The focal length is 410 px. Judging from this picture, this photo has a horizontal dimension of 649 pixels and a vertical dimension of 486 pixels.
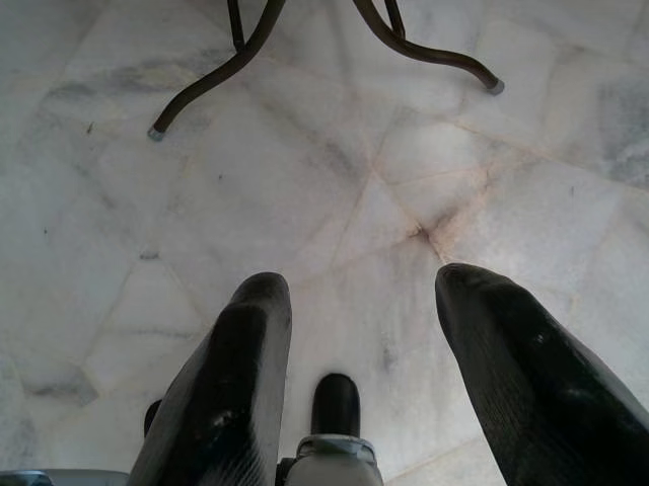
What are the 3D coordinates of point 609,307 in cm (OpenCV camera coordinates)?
(47.5, 11.2, 66.9)

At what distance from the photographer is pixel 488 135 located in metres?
0.743

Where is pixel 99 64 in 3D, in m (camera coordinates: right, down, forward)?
(-0.457, -0.359, 0.830)

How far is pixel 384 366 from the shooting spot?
647 millimetres

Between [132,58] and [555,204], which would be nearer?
[555,204]

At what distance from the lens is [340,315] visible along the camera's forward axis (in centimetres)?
66.7

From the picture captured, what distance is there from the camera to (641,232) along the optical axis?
2.293 feet

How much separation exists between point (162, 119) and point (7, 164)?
1.064 ft

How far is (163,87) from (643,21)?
0.987 meters

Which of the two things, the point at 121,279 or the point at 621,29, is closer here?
the point at 121,279

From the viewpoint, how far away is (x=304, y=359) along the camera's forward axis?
651 mm

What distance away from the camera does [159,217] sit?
0.715m

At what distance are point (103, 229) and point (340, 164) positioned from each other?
43.1cm

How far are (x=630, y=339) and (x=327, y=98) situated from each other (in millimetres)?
660

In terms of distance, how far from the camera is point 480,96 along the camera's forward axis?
2.511ft

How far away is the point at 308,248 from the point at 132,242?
0.307m

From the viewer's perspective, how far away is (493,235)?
69.7 centimetres

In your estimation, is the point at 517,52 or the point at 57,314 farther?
the point at 517,52

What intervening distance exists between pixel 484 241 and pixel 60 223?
2.436 feet

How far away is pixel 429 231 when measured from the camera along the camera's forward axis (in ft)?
2.291

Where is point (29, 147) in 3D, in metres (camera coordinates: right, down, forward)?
(-0.560, -0.176, 0.775)
